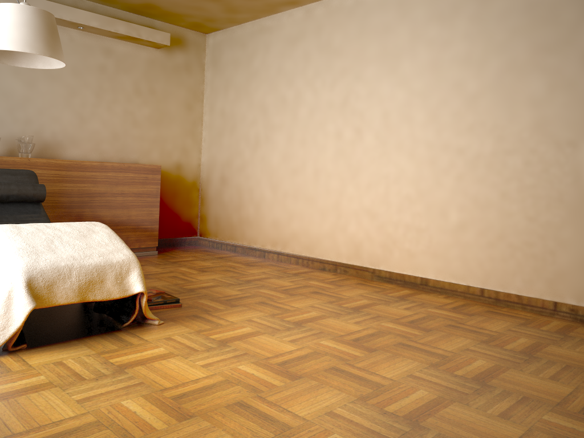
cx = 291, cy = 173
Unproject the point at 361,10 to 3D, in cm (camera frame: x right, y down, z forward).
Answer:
(60, -141, 434)

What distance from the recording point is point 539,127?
10.8 ft

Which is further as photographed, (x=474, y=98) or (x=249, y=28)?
(x=249, y=28)

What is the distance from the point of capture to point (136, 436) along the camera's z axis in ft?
5.02

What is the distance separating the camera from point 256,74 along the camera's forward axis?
5.28m

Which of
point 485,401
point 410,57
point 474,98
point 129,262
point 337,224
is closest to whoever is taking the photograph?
point 485,401

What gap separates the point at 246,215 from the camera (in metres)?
5.30

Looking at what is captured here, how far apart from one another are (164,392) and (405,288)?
2.42 m

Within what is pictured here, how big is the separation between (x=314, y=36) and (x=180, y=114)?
1.87 metres

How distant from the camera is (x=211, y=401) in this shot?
5.85 ft

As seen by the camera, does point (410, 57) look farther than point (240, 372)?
Yes

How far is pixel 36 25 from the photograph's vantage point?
2.71 meters

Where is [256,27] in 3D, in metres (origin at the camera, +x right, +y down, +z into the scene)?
(-0.38, -1.54, 5.31)

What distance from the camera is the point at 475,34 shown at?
11.9ft

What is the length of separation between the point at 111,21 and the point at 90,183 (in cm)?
159

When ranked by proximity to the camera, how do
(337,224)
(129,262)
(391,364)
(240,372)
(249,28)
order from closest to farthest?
(240,372)
(391,364)
(129,262)
(337,224)
(249,28)

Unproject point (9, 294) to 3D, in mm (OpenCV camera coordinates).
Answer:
(-1227, 525, 2187)

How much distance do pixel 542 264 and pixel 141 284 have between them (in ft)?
8.12

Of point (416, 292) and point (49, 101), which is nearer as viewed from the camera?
point (416, 292)

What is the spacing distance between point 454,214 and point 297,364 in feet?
6.46

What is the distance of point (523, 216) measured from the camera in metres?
3.33

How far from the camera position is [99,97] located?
16.5 feet

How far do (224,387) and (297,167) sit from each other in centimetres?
304
